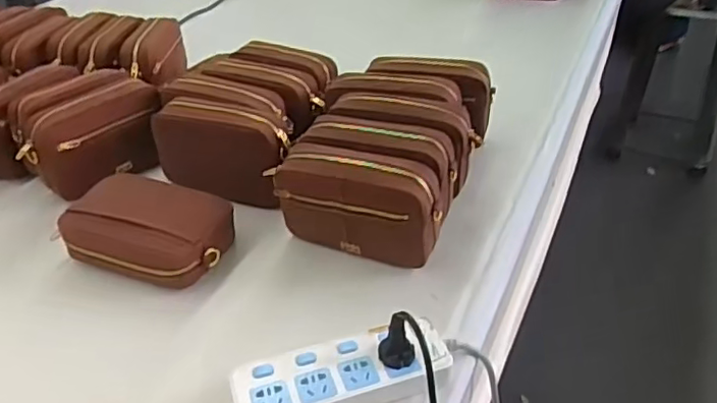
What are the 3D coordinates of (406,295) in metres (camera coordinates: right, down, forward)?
(0.053, 0.104, 0.695)

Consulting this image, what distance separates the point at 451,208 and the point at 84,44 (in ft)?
2.217

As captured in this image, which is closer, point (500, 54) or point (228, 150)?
point (228, 150)

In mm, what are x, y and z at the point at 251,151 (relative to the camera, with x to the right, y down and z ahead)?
(-135, -63, 790)

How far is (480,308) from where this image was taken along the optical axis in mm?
677

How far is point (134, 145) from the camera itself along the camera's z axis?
0.891 m

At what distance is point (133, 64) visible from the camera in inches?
39.55

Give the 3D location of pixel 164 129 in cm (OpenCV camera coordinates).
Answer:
(-25.6, -9.5, 83.2)

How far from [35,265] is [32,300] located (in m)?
0.049

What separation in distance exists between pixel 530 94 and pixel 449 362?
59.3 centimetres

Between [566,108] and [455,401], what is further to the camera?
[566,108]

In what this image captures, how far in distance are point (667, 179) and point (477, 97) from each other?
49.78 inches

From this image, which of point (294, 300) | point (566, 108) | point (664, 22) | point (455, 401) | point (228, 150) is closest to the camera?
point (455, 401)

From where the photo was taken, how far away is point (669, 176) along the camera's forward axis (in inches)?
73.36

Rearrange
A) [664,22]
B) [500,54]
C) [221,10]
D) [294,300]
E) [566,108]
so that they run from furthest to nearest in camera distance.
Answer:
[664,22], [221,10], [500,54], [566,108], [294,300]

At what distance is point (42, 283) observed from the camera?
742 millimetres

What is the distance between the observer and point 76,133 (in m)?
0.828

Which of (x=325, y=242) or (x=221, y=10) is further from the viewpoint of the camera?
(x=221, y=10)

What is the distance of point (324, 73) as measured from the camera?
35.84 inches

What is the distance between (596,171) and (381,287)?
4.898ft

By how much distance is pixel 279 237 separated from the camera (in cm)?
78.0

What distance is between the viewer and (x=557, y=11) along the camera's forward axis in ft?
4.411

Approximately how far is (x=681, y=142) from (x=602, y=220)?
0.323m
